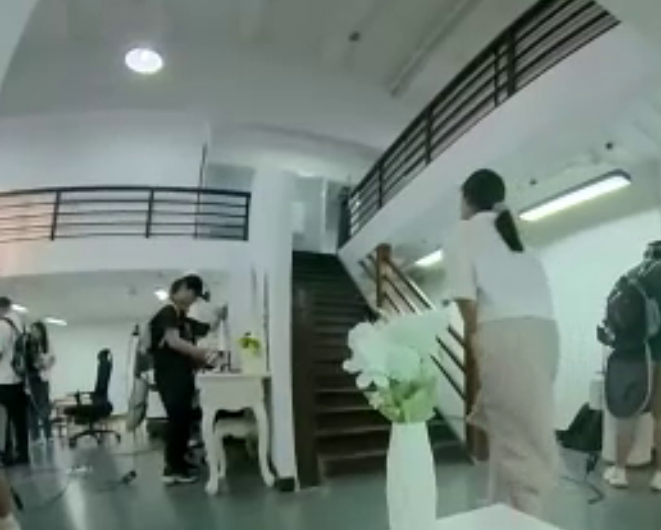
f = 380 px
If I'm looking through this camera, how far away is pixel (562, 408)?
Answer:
Roughly 3.107 meters
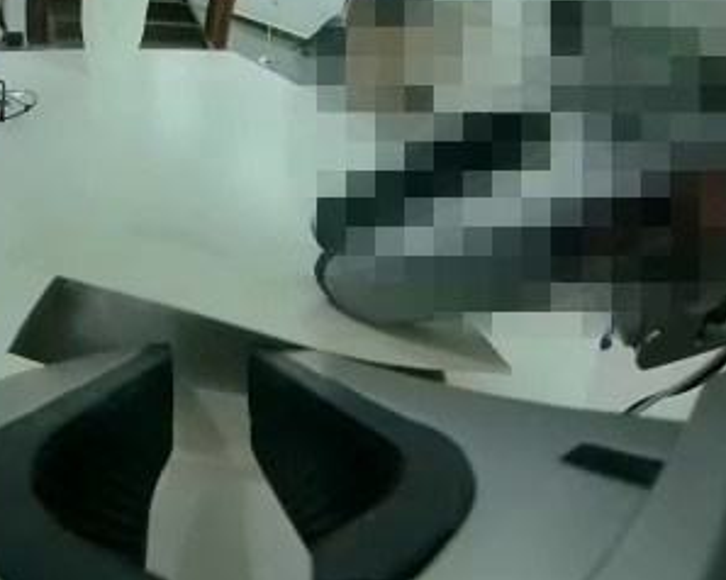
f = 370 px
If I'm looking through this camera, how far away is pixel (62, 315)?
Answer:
Roughly 0.122 meters
